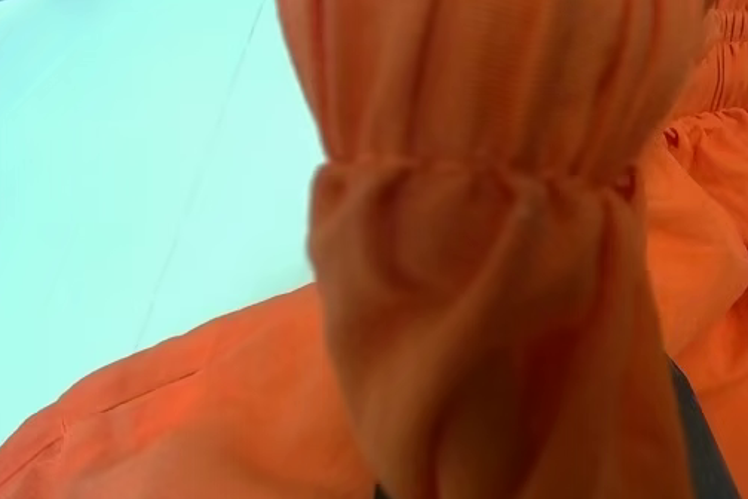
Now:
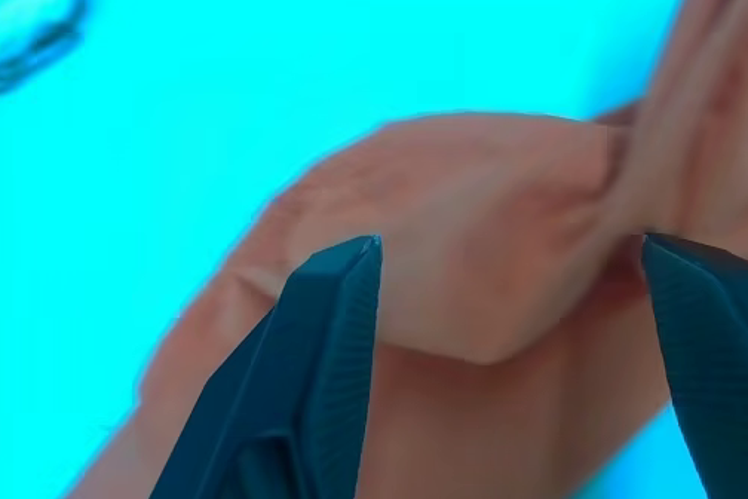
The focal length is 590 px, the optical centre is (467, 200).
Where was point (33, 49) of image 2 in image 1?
out of view
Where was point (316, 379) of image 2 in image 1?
on the gripper
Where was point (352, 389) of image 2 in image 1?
on the gripper
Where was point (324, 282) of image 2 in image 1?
on the gripper
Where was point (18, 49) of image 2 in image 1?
out of view
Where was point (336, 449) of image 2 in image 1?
on the gripper
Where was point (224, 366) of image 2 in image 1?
on the gripper
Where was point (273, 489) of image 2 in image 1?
on the gripper
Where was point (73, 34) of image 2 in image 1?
out of view
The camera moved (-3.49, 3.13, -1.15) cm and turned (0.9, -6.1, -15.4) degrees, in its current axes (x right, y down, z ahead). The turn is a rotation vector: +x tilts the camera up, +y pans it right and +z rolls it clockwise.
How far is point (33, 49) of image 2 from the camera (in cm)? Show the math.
Match in image 1: out of view, so can't triangulate
Depth by eye: about 36.8 cm
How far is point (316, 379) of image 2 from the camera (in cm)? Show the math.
Match in image 1: it moves with the camera, so can't triangulate
Depth by eye: about 6.6 cm
